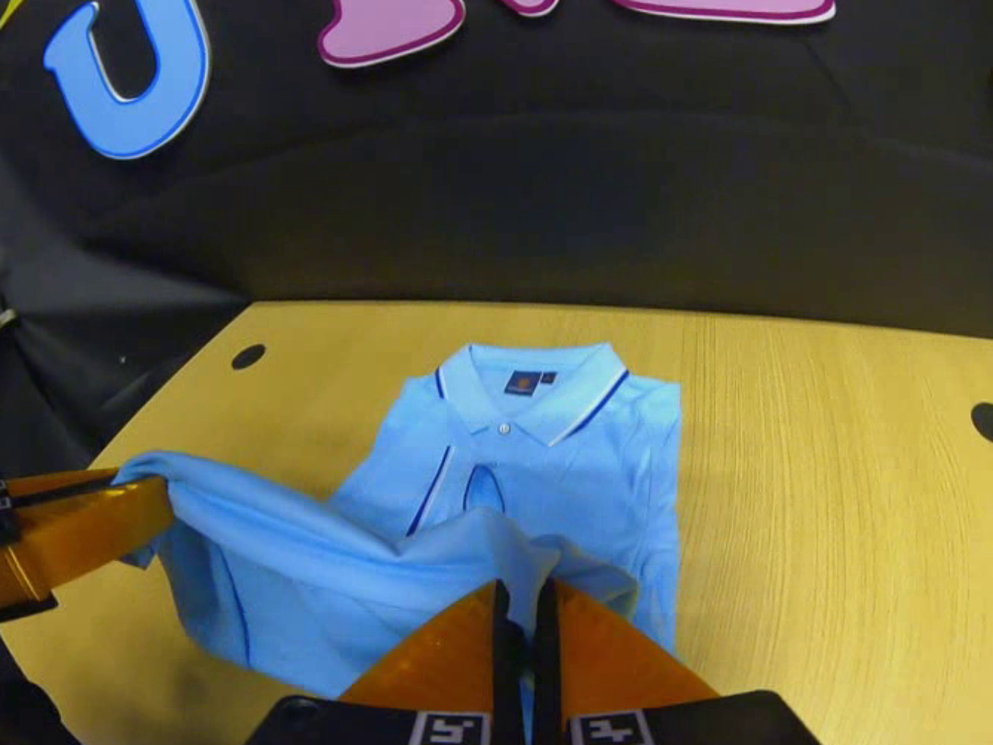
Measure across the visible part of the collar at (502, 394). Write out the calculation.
Actual size ≈ 15.3 cm
Opposite edges: (440, 395), (612, 393)
Size in pixels = √((612 - 440)² + (395 - 393)²) = 172 px
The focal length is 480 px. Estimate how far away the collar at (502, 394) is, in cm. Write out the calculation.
Depth = focal length · actual size / size in pixels = 480 · 15.3 / 172 = 42.7 cm
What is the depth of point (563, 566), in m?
0.15
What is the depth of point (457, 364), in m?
0.46
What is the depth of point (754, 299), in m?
0.42
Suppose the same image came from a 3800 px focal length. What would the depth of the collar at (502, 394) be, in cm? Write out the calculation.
Depth = focal length · actual size / size in pixels = 3800 · 15.3 / 172 = 338.0 cm
